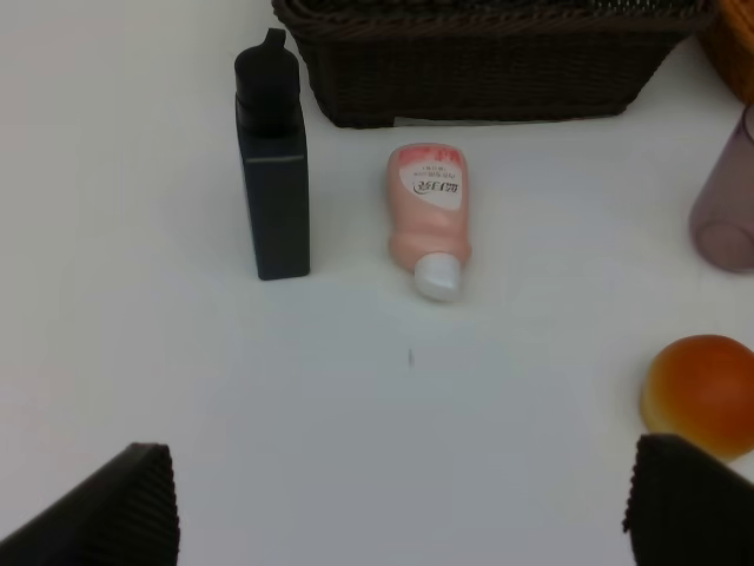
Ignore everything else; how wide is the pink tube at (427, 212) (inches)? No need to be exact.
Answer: Somewhere near 2 inches.
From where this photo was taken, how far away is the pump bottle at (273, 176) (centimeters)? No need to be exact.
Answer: Roughly 37 centimeters from the viewpoint.
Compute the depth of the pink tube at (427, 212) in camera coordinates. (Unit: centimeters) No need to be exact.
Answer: Depth: 45 centimeters.
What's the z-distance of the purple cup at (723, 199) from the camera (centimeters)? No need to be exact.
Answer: It's about 45 centimeters away.
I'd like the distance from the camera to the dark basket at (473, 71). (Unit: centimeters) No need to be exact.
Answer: I'd estimate 49 centimeters.
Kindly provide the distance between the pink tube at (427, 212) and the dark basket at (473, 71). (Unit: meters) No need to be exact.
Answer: ~0.12 meters
